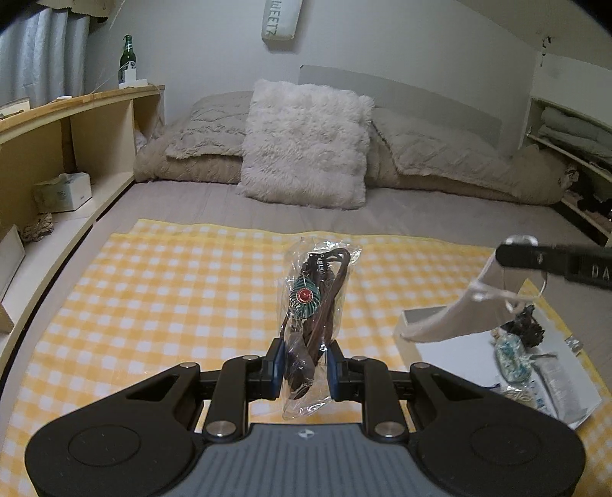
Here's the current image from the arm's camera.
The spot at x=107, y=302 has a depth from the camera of 36.6 cm.
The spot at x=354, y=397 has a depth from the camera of 9.8 cm.
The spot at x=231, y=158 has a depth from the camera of 77.5 cm.
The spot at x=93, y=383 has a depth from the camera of 25.7 cm.
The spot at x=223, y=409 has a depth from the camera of 6.9 cm.
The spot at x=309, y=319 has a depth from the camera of 13.4 cm.
